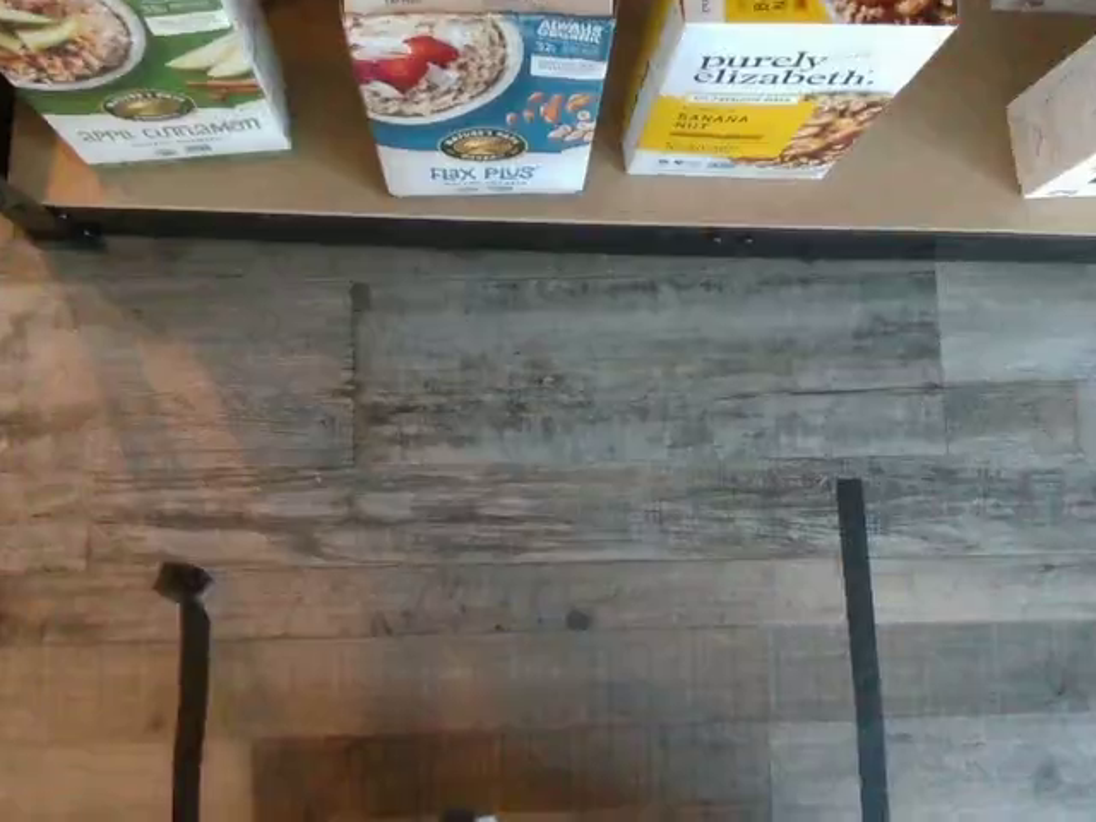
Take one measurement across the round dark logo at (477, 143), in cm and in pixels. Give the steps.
Actual size ≈ 4.8 cm
Opposite edges: (440, 143), (526, 143)
Size in pixels = 526 - 440 = 86 px
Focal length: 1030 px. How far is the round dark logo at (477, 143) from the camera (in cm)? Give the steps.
Depth = focal length · actual size / size in pixels = 1030 · 4.8 / 86 = 57.5 cm
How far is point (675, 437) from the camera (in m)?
0.73
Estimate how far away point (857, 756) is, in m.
0.71
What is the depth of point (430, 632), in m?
0.71
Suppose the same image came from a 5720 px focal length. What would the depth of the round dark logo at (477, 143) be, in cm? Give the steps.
Depth = focal length · actual size / size in pixels = 5720 · 4.8 / 86 = 319.3 cm
